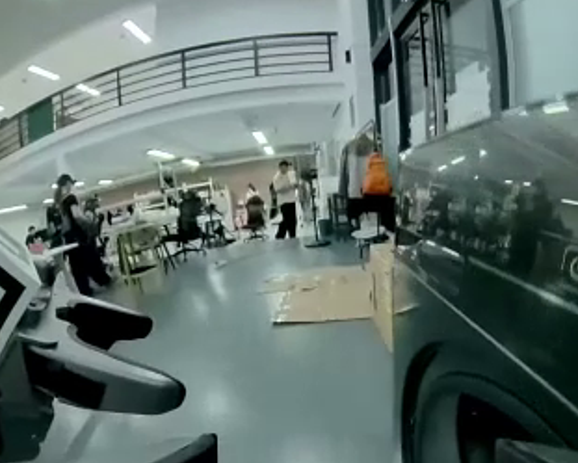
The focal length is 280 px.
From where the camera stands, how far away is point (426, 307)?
23.7cm

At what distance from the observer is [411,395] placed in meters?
0.31

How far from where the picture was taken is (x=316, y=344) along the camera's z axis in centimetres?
140.8

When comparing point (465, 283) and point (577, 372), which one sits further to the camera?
point (465, 283)

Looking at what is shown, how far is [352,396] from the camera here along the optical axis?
95.7cm

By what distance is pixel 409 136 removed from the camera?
284.7 cm

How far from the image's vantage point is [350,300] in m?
1.94

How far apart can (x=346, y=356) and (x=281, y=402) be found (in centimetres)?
41.7

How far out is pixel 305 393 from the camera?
40.81 inches

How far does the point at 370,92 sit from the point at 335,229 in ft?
6.79

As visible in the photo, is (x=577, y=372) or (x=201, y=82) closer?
(x=577, y=372)

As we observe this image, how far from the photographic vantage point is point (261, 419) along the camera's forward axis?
3.045 feet

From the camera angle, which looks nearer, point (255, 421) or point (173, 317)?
point (255, 421)

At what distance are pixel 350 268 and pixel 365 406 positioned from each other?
6.249 feet

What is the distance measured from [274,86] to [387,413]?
190.24 inches

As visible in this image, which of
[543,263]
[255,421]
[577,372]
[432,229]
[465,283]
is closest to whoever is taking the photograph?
[577,372]

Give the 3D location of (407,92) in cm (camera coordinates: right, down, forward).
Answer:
(118.1, -155.0, 282.4)

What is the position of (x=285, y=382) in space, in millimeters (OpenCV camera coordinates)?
(-38, 657, 1134)

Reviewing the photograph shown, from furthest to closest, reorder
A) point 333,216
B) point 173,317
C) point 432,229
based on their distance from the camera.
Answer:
point 333,216
point 173,317
point 432,229

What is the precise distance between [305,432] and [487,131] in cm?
101.9

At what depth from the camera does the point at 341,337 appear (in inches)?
56.99

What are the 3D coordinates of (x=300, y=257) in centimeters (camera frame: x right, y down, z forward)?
(13.3, 31.7, 351.5)

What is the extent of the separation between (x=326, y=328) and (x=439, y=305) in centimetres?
146.0
